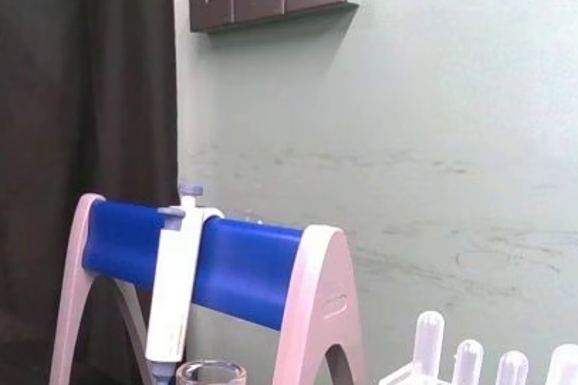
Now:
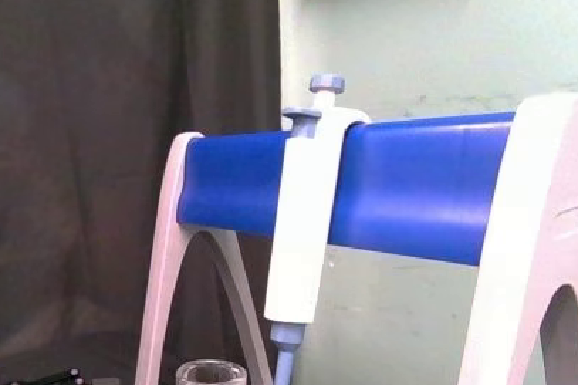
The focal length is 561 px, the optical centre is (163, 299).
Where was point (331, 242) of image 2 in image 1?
[194, 302]
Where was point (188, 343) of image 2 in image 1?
[94, 353]
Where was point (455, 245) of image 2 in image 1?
[270, 315]
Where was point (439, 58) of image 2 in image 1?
[302, 121]
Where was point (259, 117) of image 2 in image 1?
[157, 150]
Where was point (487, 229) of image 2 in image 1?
[285, 310]
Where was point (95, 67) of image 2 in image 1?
[11, 105]
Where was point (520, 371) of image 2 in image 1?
out of view
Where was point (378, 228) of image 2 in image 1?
[224, 296]
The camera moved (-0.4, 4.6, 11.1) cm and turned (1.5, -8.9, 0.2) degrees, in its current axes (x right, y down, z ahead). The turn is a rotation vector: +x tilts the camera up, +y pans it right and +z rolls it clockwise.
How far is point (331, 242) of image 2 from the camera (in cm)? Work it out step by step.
Match in image 1: (194, 302)
Lens distortion: small
With the camera's turn undone = (194, 302) rotated by (-1.5, 8.9, -0.2) degrees = (283, 317)
Parallax in y = 317 - 242 = 75 px
Pixels from centre = 317 - 299 = 18 px
Depth = (focal length * move down - pixels from centre * move ahead) / parallax = (561 * 4.6 - 18 * 11.1) / 75 = (2580.6 - 199.8) / 75 = 2380.8 / 75 = 31.7 cm
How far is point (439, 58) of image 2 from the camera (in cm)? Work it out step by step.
Match in image 1: (302, 121)
Lens distortion: small
With the camera's turn undone = (302, 121) rotated by (-1.5, 8.9, -0.2) degrees = (397, 128)
Parallax in y = 128 - 58 = 70 px
Pixels from centre = 128 - 299 = -171 px
Depth = (focal length * move down - pixels from centre * move ahead) / parallax = (561 * 4.6 - (-171) * 11.1) / 70 = (2580.6 - (-1898.1)) / 70 = 4478.7 / 70 = 64.0 cm
